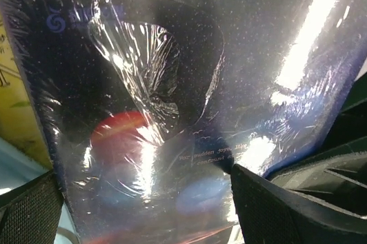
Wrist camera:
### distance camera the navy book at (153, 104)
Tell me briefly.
The navy book at (153, 104) has a depth from the camera of 107 mm.

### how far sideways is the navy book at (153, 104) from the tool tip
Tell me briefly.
Taken left-right from the claw, the navy book at (153, 104) is located 3 mm right.

